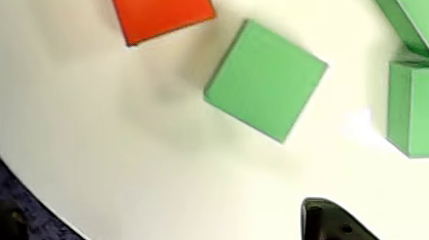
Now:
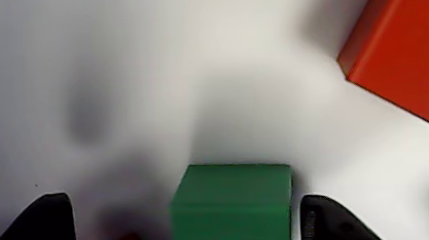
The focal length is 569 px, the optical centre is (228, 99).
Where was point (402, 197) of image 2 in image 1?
out of view
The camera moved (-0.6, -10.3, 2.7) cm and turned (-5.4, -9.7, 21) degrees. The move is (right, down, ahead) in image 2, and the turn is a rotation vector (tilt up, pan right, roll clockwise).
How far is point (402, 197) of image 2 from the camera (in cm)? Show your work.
In image 1: out of view, so can't triangulate
Depth by eye ≈ 11.0 cm
